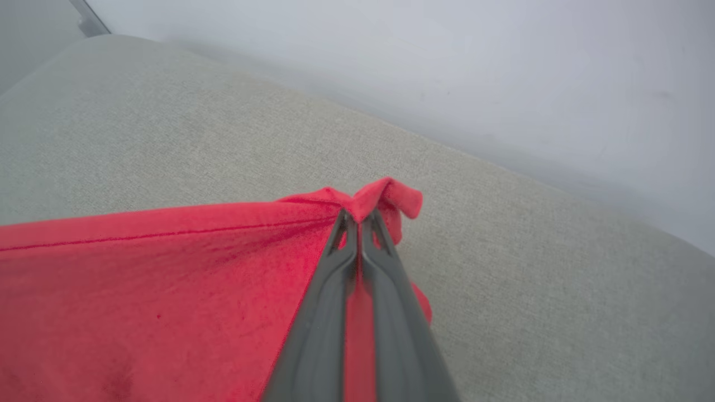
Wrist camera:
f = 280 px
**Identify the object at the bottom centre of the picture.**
It is a pair of dark grey gripper fingers.

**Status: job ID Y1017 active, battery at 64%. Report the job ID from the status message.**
The job ID is Y1017.

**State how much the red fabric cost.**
Can't tell from the photo

**How far does the camera sit from the point at column 103, row 18? Use a full sentence.**
In camera coordinates, the point at column 103, row 18 has a depth of 73.1 cm.

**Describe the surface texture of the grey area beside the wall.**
Fine, woven-looking and slightly speckled

